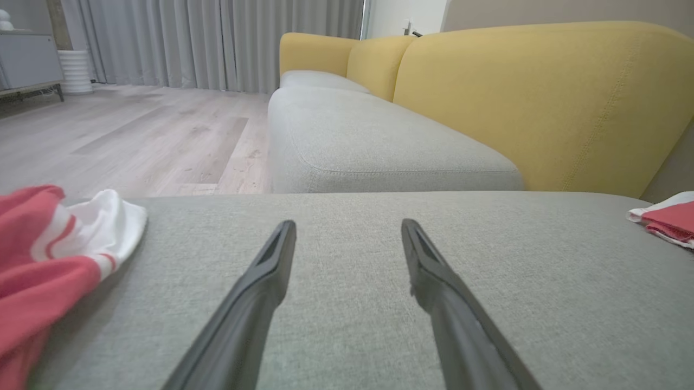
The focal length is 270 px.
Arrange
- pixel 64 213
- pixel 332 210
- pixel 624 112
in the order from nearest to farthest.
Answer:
pixel 64 213 → pixel 332 210 → pixel 624 112

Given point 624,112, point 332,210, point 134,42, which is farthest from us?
point 134,42

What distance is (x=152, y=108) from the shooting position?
6.777 ft

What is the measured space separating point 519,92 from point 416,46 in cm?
77.1

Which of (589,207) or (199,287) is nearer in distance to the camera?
(199,287)

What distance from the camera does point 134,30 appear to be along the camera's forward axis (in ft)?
8.91

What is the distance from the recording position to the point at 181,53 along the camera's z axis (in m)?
2.90

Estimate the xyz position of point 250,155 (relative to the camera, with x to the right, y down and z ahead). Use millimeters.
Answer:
(-513, -275, 1410)

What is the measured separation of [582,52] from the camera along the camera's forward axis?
546 mm

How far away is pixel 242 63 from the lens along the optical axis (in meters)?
3.09

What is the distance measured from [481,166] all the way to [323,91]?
0.78 meters

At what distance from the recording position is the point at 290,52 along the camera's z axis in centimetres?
245.7

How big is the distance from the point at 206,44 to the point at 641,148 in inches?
144.34

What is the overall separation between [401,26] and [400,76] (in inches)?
40.68

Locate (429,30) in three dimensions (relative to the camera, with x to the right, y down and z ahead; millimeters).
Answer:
(543, -1157, 1706)

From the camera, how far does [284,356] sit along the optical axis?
0.13 meters

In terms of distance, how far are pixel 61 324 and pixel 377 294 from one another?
0.17 m

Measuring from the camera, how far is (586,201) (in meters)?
0.38

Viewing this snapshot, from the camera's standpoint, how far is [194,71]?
302.7cm

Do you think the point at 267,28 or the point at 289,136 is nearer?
the point at 289,136

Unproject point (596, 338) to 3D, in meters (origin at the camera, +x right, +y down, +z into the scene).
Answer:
(0.151, 0.080, 0.153)

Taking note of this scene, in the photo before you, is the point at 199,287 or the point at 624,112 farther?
the point at 624,112

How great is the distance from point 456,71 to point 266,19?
287.3cm
